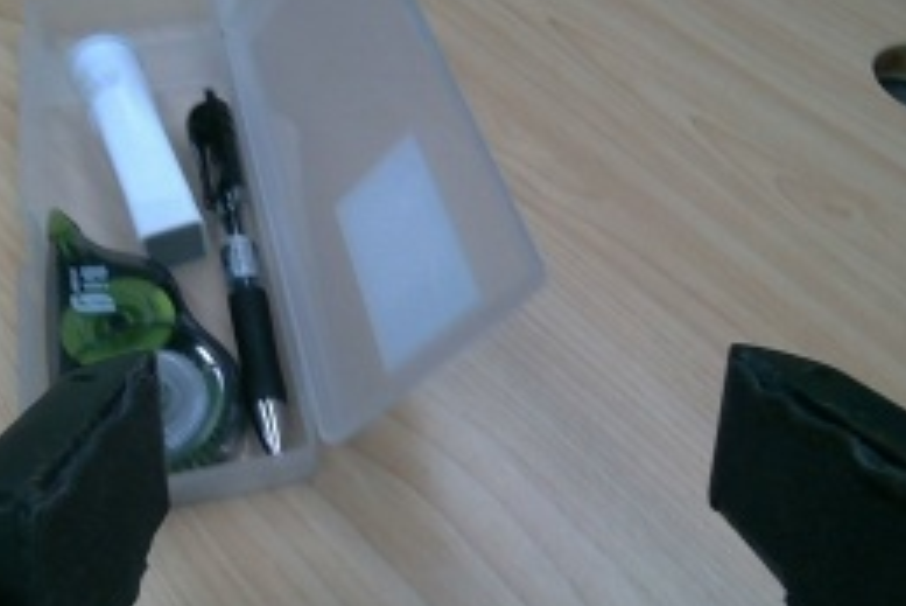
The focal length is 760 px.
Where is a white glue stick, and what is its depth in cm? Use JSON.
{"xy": [131, 138], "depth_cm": 24.1}
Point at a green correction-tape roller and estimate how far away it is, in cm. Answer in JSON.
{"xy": [127, 327], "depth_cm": 21.1}
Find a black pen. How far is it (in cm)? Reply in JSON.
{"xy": [236, 274], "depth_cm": 22.6}
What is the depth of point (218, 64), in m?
0.297
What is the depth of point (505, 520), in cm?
20.1
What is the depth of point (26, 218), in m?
0.244
